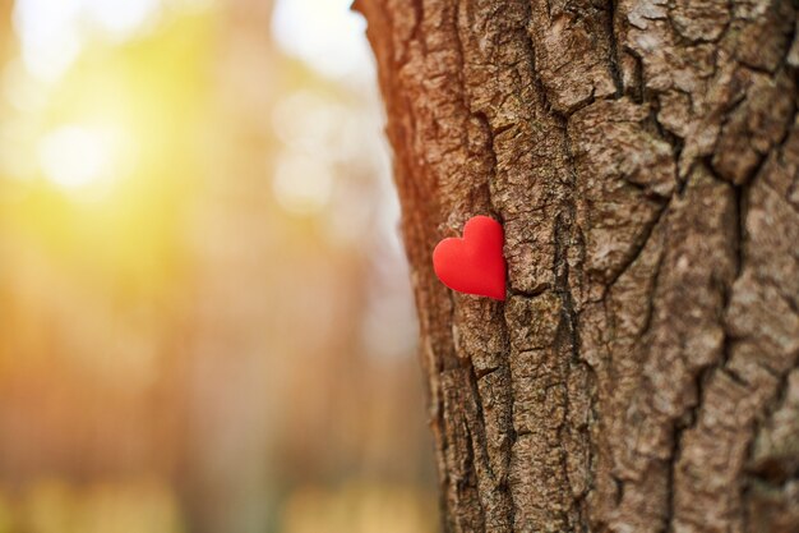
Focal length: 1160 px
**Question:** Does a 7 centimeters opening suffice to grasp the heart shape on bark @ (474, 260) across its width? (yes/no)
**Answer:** Yes

